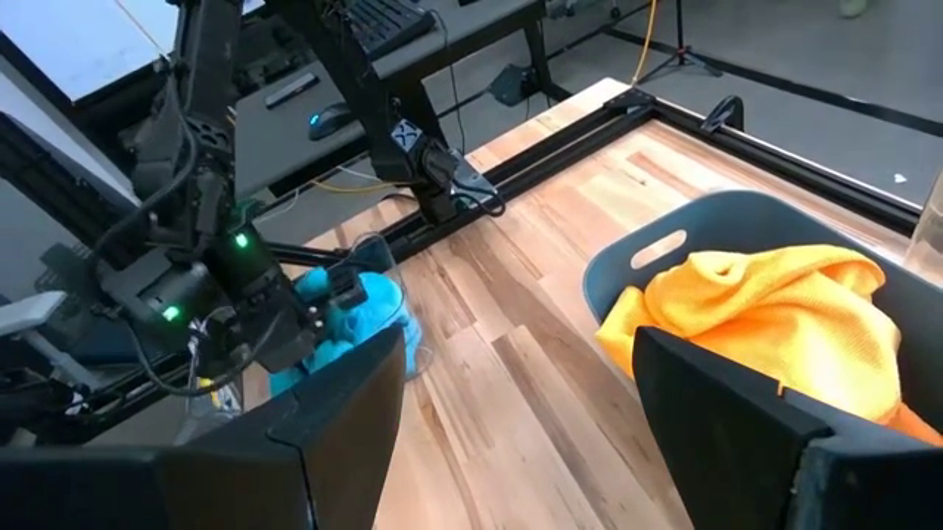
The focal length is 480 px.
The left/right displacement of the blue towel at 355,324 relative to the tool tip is 14.4 centimeters to the left.
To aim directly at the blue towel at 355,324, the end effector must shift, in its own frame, down.
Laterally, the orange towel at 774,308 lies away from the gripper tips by 19.9 centimeters to the right.
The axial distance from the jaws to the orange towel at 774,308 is 21.2 centimeters.
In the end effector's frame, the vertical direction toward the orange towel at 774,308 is down.
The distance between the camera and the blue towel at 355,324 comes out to 50.4 centimeters.
